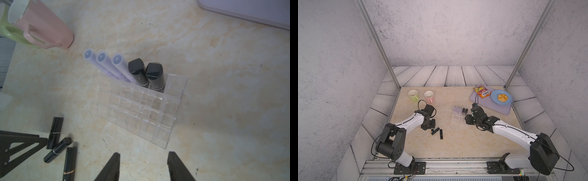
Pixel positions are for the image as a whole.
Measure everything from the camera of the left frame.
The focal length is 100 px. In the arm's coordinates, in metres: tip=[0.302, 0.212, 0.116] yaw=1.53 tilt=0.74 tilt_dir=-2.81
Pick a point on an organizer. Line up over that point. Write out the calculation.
Organizer: pixel (137, 112)
Going straight down, the gripper lands at: (161, 137)
Error right in the picture ≈ -0.048 m
Error up in the picture ≈ 0.044 m
Picture right, in the arm's axes = (cos(yaw), sin(yaw)) = (cos(1.53), sin(1.53)) = (0.041, 0.999)
Picture up, in the arm's axes = (-sin(yaw), cos(yaw)) = (-0.999, 0.041)
Move = error right × picture right + error up × picture up = -0.048 × (0.041, 0.999) + 0.044 × (-0.999, 0.041) = (-0.046, -0.046) m
Goal = tip + move = (0.302, 0.212) + (-0.046, -0.046) = (0.256, 0.166) m
Length of the move = √((-0.046)² + (-0.046)²) = 0.065 m
Lined up to begin with (within 0.02 m)? 0.065 ≥ 0.02, so no
